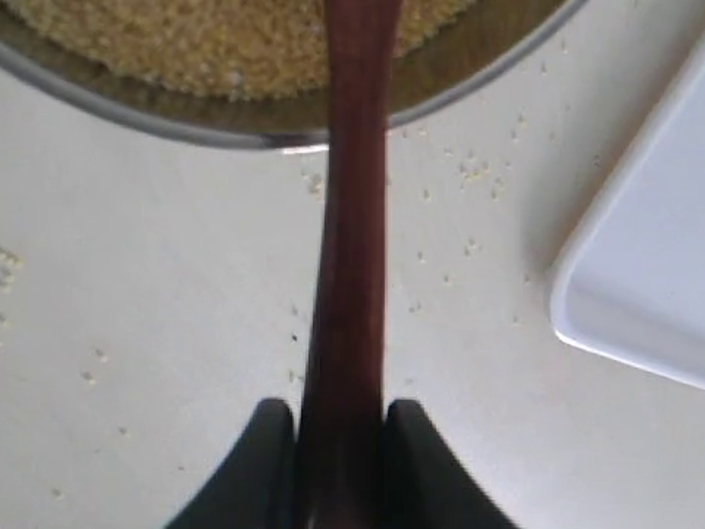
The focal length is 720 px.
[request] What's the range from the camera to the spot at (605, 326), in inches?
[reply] Close to 10.9 inches.
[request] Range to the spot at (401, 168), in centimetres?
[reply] I'd say 20.4 centimetres.
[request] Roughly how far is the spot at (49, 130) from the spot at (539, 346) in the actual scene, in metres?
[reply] 0.190 metres
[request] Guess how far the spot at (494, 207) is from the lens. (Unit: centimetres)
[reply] Approximately 22.9 centimetres.
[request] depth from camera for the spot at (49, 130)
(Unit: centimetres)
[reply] 15.6 centimetres from the camera.
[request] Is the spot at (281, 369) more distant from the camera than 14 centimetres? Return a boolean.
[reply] true
